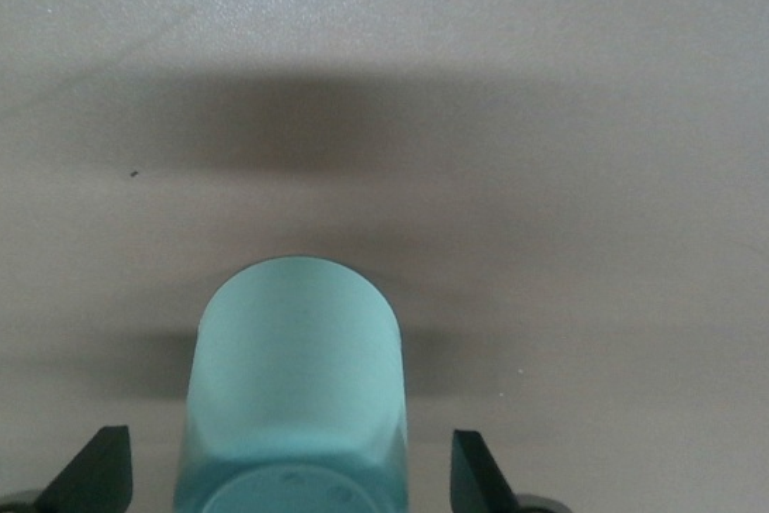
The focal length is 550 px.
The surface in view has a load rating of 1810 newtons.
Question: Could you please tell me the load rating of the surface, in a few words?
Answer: 1810 newtons

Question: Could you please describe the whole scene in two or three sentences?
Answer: A smooth, mint-coloured object that looks like a cup is on a plain greyish surface, between two dark gripper fingers at the bottom of the view. Soft shadows fall across the surface, which also has a few tiny specks on it.

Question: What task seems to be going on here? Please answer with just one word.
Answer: Grasping

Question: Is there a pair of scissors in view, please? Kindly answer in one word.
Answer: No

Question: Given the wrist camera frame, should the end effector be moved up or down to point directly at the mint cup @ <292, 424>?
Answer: up

